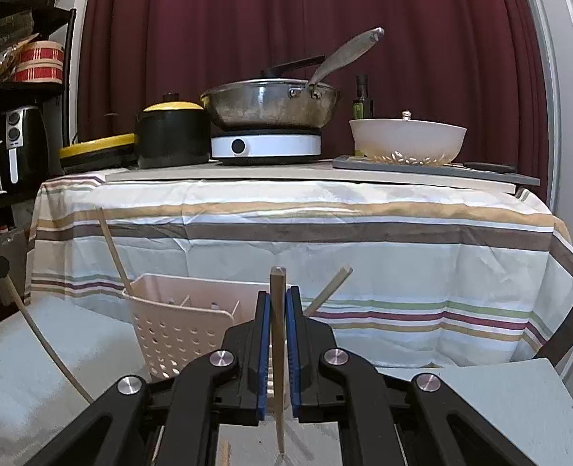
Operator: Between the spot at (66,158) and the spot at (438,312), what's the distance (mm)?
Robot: 996 mm or so.
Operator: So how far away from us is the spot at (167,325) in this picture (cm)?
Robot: About 28.8 cm from the camera.
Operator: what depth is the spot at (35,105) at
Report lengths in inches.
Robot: It's about 29.2 in away.
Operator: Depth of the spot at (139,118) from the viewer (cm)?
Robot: Estimated at 65.8 cm.
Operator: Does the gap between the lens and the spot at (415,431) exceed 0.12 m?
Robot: no
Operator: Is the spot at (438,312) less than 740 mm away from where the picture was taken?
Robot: yes
